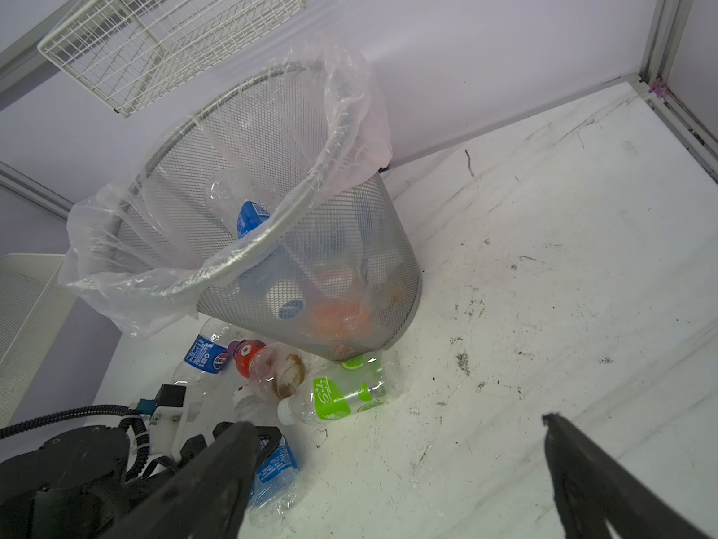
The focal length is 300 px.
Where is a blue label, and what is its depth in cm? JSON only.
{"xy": [208, 356], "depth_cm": 49.5}
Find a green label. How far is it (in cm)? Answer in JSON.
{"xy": [330, 405], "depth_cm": 36.4}
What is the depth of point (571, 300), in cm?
37.5
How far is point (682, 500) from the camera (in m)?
0.264
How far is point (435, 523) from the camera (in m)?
0.319
